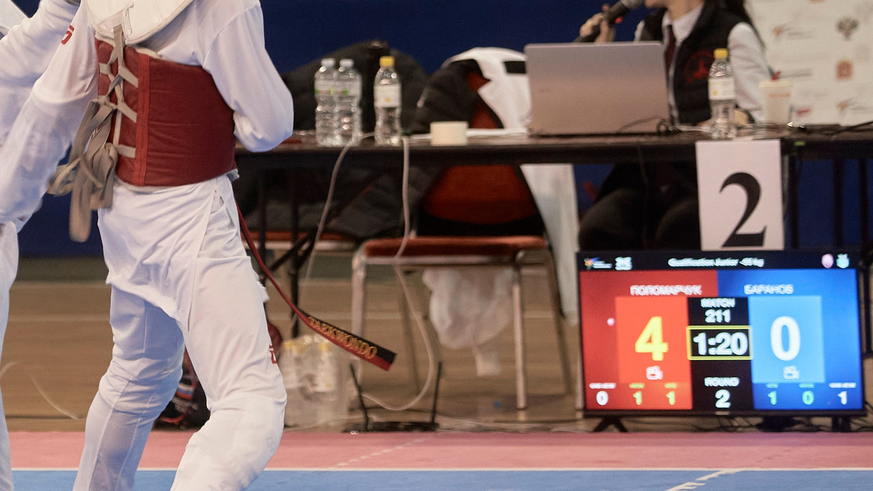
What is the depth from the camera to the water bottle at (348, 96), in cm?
1565.0
